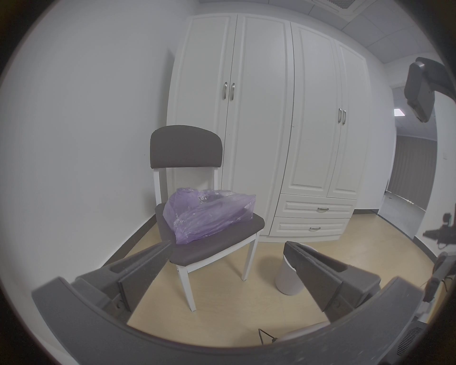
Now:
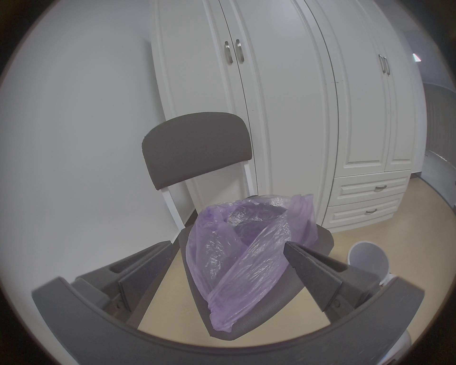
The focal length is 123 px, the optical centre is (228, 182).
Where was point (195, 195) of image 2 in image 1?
[171, 187]
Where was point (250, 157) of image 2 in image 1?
[219, 166]
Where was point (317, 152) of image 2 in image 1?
[268, 172]
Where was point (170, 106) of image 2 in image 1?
[173, 117]
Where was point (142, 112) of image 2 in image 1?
[148, 110]
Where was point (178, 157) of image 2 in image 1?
[173, 150]
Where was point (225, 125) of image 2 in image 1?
[208, 140]
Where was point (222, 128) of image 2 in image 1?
[205, 141]
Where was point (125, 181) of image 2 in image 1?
[119, 159]
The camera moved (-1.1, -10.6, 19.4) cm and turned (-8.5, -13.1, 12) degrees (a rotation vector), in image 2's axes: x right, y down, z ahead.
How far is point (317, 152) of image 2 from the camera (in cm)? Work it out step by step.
Match in image 1: (268, 172)
Lens distortion: too large to triangulate
Depth ≈ 47.0 cm
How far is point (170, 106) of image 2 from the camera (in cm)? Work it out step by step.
Match in image 1: (173, 117)
Lens distortion: too large to triangulate
Depth ≈ 50.6 cm
